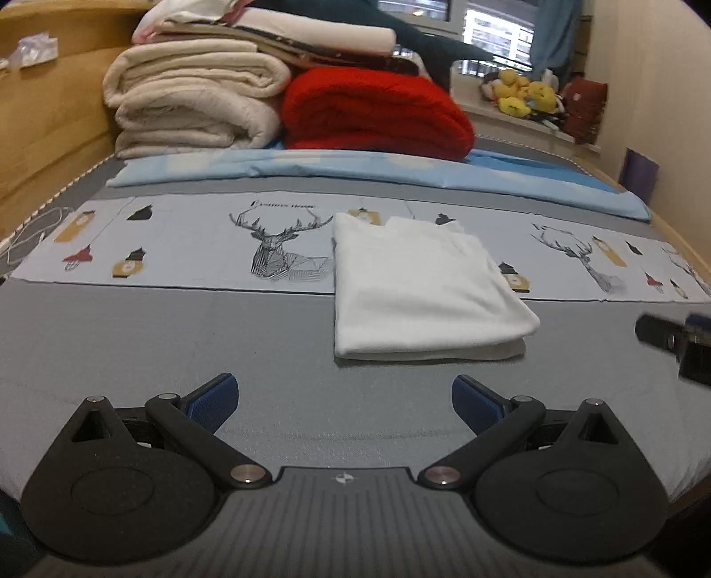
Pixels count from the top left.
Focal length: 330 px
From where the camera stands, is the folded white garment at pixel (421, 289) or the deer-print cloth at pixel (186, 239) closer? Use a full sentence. Measured from the camera, the closer of the folded white garment at pixel (421, 289) and the deer-print cloth at pixel (186, 239) is the folded white garment.
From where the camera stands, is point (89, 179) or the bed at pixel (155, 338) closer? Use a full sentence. Measured from the camera, the closer of point (89, 179) and the bed at pixel (155, 338) is the bed at pixel (155, 338).
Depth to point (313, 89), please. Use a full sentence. The z-distance from the camera to point (313, 89) is 75 centimetres.
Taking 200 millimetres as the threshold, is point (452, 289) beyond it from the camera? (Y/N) Y
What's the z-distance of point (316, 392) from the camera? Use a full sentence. Point (316, 392) is at a depth of 31 centimetres.
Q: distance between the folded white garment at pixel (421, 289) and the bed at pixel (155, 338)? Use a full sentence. Measured in 3D, the distance from the folded white garment at pixel (421, 289) to the bed at pixel (155, 338) is 32 centimetres.
